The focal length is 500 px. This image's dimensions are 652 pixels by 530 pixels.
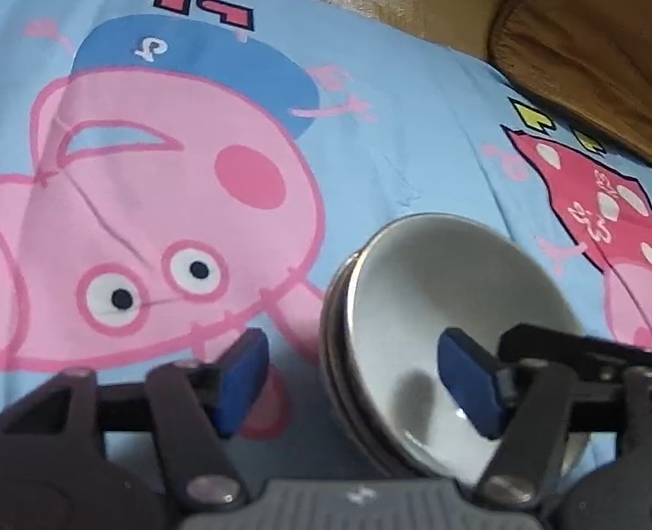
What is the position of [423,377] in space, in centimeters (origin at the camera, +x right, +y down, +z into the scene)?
(3.0, 3.5, 15.1)

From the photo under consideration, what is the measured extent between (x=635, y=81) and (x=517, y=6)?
24.1cm

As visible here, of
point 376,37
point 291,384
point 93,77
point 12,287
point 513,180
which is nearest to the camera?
point 12,287

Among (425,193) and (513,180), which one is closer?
(425,193)

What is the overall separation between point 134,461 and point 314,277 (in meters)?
0.100

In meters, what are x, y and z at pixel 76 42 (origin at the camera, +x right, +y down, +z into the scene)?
(-0.125, -0.106, 0.207)

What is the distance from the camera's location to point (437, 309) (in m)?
0.164

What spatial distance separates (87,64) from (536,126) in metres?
0.359

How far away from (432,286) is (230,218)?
0.275 feet

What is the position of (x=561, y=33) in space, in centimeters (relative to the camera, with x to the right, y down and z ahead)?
(25.5, -24.9, 45.9)

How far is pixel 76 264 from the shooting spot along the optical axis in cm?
15.4

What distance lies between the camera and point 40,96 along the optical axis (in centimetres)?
18.0

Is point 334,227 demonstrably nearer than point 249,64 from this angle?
Yes

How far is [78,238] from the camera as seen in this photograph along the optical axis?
15.9cm

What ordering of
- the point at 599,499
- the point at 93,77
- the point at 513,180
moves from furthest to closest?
the point at 513,180
the point at 93,77
the point at 599,499

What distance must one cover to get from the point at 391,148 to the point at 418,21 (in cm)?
21.6

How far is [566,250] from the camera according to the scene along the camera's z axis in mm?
297

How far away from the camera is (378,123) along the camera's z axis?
0.280 meters

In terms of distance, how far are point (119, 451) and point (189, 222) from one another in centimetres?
9.0

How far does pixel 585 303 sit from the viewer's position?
27.5 centimetres

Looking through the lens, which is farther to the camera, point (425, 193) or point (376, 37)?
point (376, 37)

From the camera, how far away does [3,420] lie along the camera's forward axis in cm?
7.4

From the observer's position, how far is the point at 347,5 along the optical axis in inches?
14.64
